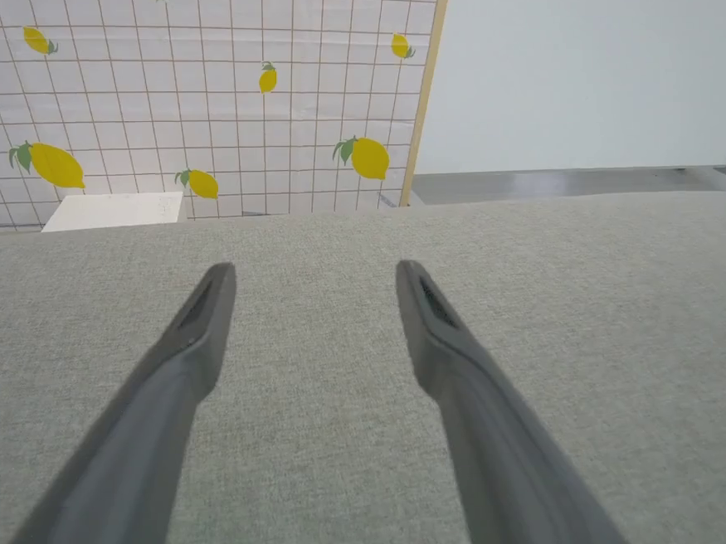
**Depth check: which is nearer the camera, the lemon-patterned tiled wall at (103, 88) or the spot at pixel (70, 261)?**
the spot at pixel (70, 261)

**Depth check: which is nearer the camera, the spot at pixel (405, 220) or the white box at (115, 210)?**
the spot at pixel (405, 220)

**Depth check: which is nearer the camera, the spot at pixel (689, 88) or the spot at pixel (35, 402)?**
the spot at pixel (35, 402)

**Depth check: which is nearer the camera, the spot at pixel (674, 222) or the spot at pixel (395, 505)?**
the spot at pixel (395, 505)

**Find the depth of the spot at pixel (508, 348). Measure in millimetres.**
218 millimetres

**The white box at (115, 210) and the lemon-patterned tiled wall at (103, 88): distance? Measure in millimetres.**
211 millimetres

